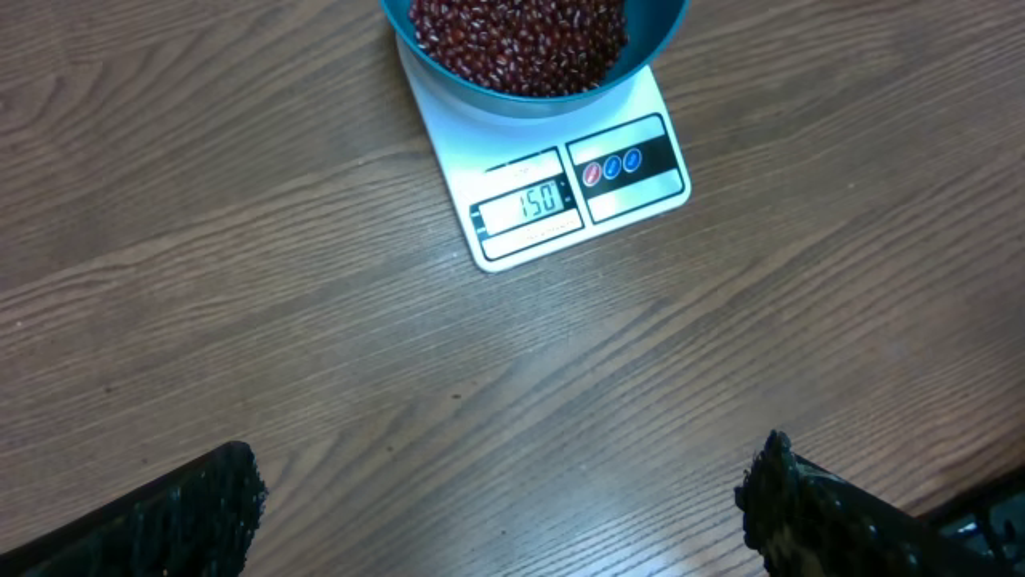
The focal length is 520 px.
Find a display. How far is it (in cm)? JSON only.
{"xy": [529, 205], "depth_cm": 33.4}
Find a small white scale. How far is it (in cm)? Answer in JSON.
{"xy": [556, 178], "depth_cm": 33.5}
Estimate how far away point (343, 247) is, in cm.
33.9
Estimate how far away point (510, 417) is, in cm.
33.8
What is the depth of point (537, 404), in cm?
34.0
